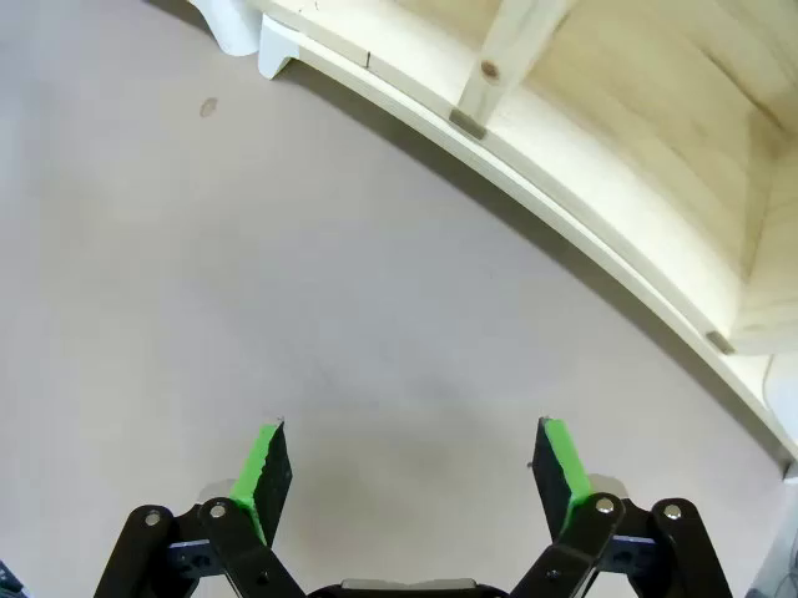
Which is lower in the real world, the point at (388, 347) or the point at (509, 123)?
The point at (388, 347) is lower.
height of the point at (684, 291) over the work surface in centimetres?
It's 6.7 centimetres up.
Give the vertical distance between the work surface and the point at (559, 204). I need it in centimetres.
It's 5.4 centimetres up.
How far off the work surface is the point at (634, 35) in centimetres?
Its height is 7.0 centimetres.
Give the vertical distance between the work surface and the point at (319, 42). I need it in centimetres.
It's 5.6 centimetres up.
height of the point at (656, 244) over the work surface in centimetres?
Its height is 6.8 centimetres.
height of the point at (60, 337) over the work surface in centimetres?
Its height is 0.0 centimetres.
